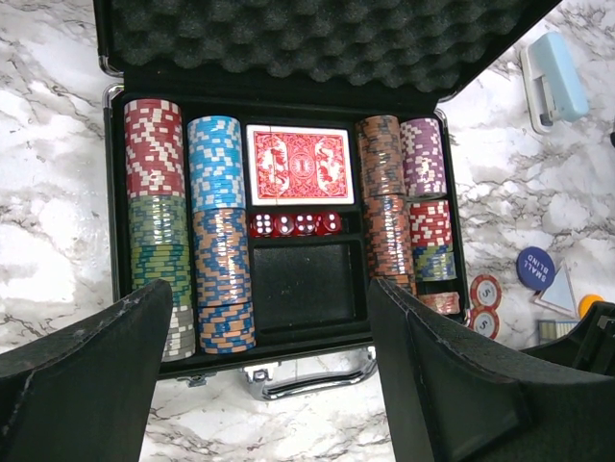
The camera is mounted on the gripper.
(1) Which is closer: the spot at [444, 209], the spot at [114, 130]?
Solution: The spot at [114, 130]
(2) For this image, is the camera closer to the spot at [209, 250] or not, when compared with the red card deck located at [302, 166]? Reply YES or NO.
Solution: YES
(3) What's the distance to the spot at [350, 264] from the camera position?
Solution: 371 millimetres
